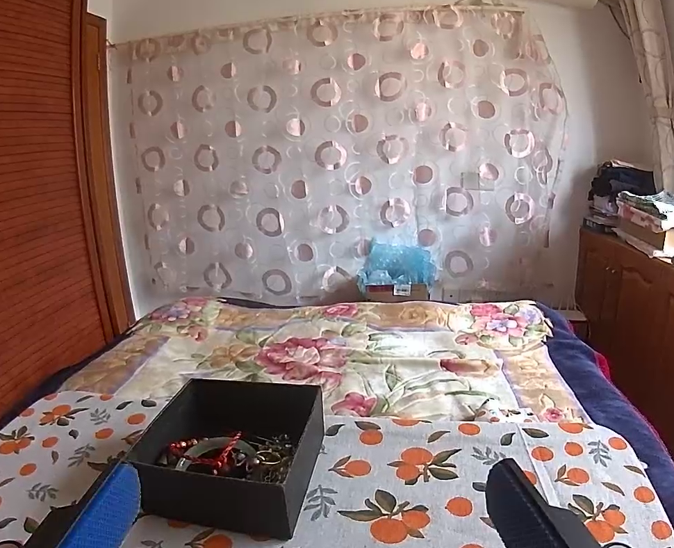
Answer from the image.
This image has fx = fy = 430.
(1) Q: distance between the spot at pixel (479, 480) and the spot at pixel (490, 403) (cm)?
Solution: 53.0 centimetres
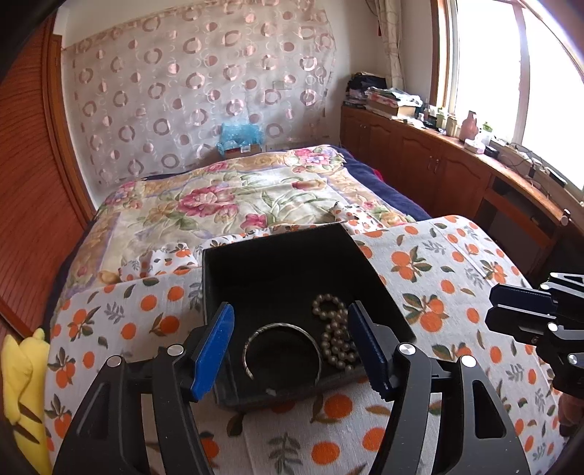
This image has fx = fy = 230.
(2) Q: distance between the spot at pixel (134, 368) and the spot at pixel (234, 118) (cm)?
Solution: 198.0 centimetres
